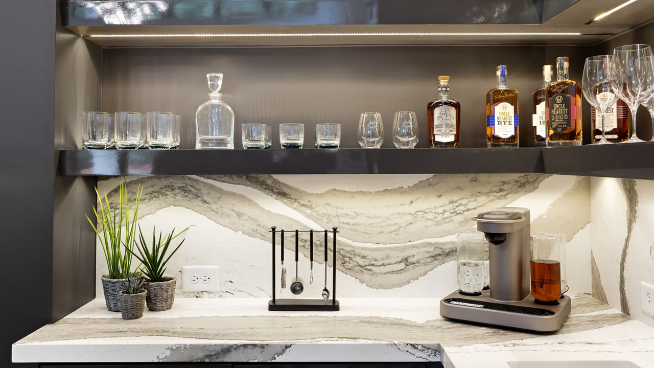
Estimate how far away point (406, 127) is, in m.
1.698
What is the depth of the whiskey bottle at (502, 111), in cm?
172.1
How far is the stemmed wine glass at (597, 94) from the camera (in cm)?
134.1
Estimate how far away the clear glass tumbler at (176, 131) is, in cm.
172.3
